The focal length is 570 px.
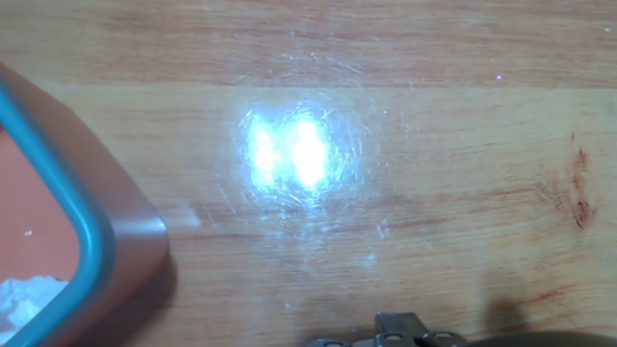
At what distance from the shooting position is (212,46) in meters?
0.386

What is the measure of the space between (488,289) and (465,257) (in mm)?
25

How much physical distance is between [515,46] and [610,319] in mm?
188

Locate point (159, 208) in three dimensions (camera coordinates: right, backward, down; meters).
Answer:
(-0.099, -0.375, 0.023)

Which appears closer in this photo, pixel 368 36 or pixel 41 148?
pixel 41 148

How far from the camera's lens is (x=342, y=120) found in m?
0.381

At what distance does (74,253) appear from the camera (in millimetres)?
366

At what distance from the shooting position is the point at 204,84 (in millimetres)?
384

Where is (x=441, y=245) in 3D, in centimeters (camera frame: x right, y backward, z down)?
(8.7, -37.3, 4.7)

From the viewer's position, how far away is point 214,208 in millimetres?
376

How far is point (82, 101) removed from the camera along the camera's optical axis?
0.382 metres

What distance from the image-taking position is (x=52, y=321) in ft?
0.731

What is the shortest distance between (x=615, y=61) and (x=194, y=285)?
31.3 centimetres

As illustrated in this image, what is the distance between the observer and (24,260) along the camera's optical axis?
366 millimetres

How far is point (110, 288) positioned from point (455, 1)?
0.283 metres

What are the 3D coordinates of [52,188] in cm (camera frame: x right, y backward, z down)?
(-10.4, -23.1, 0.6)

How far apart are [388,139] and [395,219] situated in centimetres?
5.3

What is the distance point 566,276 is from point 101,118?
12.64 inches

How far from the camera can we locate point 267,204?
37.6cm

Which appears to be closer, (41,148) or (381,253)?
(41,148)

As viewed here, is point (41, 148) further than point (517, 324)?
No
